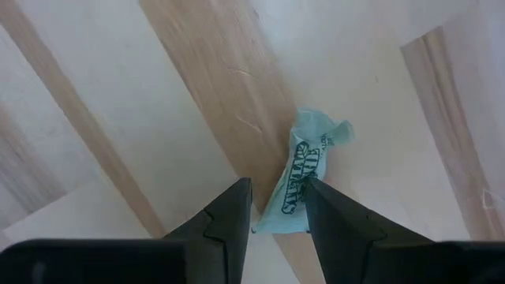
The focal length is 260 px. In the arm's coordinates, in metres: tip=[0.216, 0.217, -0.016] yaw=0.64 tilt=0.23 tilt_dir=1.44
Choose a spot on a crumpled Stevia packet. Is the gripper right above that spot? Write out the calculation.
Crumpled Stevia packet: at (304, 170)
Going straight down, the gripper lands at: (278, 187)
Error right in the picture ≈ 0.010 m
Error up in the picture ≈ 0.008 m
Picture right, in the arm's axes = (cos(yaw), sin(yaw)) = (cos(0.64), sin(0.64)) = (0.802, 0.597)
Picture up, in the arm's axes = (-sin(yaw), cos(yaw)) = (-0.597, 0.802)
Move = error right × picture right + error up × picture up = 0.010 × (0.802, 0.597) + 0.008 × (-0.597, 0.802) = (0.003, 0.012) m
Goal = tip + move = (0.216, 0.217) + (0.003, 0.012) = (0.219, 0.229) m
Distance to move = √(0.003² + 0.012²) = 0.012 m
Lined up (within 0.02 m)? 0.012 < 0.02, so yes
